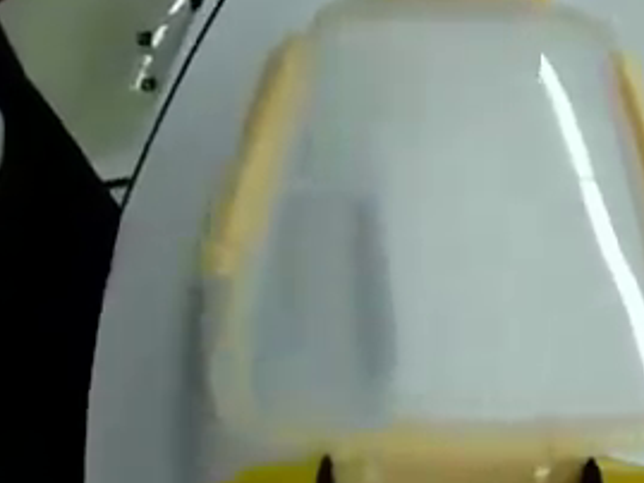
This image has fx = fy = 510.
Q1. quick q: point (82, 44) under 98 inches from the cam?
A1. yes

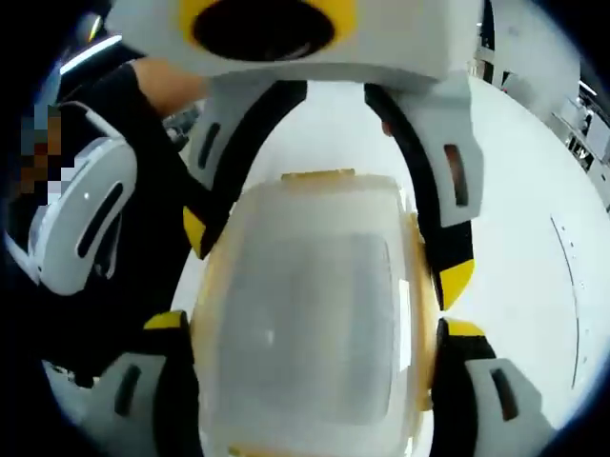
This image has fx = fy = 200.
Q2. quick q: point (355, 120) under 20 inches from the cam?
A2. yes

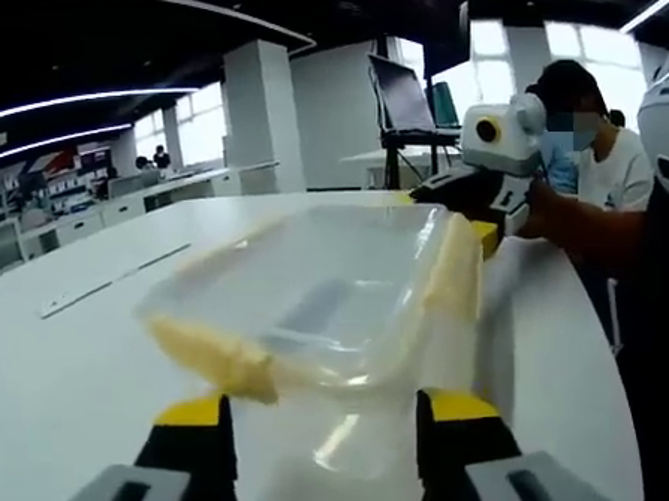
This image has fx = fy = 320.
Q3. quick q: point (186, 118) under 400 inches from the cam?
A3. yes

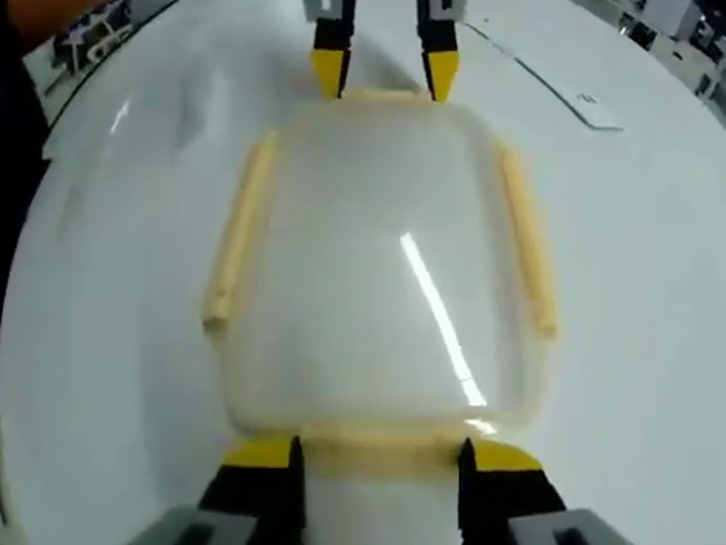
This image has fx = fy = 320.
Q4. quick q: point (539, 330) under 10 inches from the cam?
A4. yes

